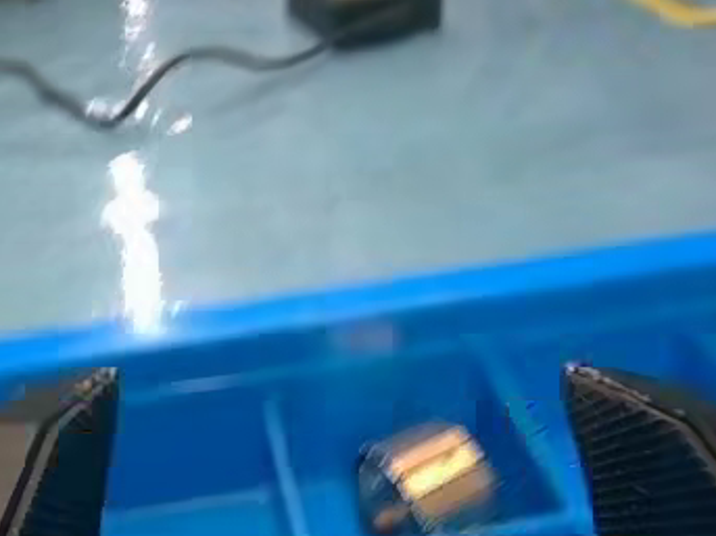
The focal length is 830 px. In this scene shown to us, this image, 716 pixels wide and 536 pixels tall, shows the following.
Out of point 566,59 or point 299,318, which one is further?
point 566,59

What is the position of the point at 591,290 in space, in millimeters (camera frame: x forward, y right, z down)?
(208, 56, 6)

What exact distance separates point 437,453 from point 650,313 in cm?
6.8

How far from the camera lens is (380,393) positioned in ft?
0.67

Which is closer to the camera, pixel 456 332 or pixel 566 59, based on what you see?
pixel 456 332

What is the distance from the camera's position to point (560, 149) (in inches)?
16.00

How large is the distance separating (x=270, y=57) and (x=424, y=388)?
331 millimetres

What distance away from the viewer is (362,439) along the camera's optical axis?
213 mm

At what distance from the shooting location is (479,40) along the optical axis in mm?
515

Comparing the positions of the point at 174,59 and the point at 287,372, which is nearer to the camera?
the point at 287,372

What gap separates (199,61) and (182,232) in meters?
0.18

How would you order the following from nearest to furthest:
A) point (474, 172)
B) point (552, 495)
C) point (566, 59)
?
point (552, 495) < point (474, 172) < point (566, 59)

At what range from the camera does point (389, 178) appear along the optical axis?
38.8 cm

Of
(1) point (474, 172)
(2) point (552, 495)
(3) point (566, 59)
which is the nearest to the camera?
(2) point (552, 495)

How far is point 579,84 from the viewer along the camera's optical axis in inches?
18.30

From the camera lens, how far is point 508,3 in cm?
56.2

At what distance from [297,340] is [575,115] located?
0.949ft

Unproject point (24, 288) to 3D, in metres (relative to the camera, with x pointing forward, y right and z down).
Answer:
(0.316, -0.133, 0.008)

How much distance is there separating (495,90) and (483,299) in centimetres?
28.4

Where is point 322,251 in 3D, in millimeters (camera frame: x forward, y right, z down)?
(337, -15, -7)

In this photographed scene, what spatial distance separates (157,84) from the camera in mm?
462

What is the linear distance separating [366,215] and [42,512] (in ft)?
0.97

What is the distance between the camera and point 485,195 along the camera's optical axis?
37.3 cm
